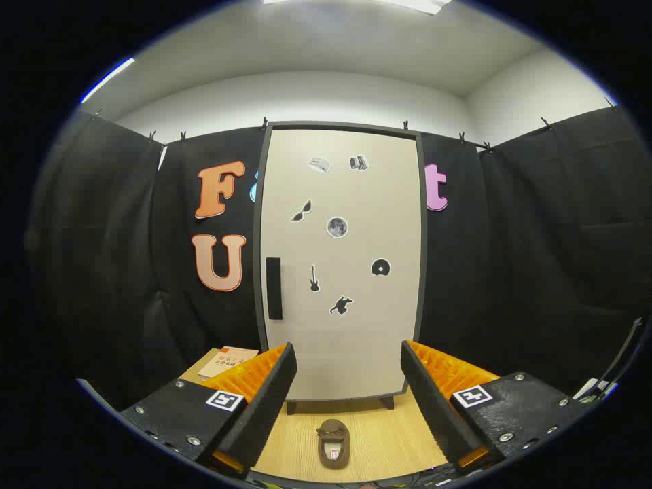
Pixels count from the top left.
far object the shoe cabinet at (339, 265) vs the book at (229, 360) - the book
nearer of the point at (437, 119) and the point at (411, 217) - the point at (411, 217)
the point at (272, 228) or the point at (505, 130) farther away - the point at (505, 130)
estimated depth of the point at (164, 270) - 0.93m
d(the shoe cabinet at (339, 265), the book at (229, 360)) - 0.63m
